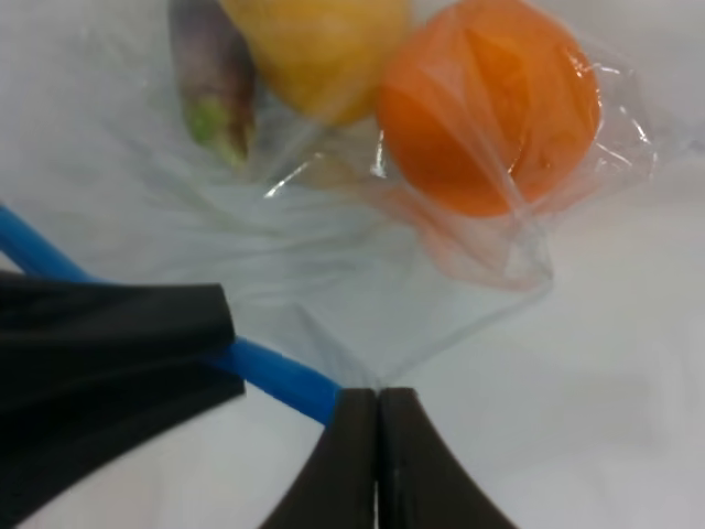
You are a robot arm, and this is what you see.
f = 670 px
Operator: How long would a straight line from pixel (232,410) to pixel (513,416) be, in cm? Just the number.
Robot: 12.1
Operator: Give me the depth of pixel (434,410). Give it in cm. Just the number.
Robot: 26.2
Operator: Pixel (475,258) is how far from pixel (434,410), in cm? Just the number.
Robot: 6.2
Operator: Which one is deeper in the image, pixel (513,416) or pixel (232,410)?
Robot: pixel (232,410)
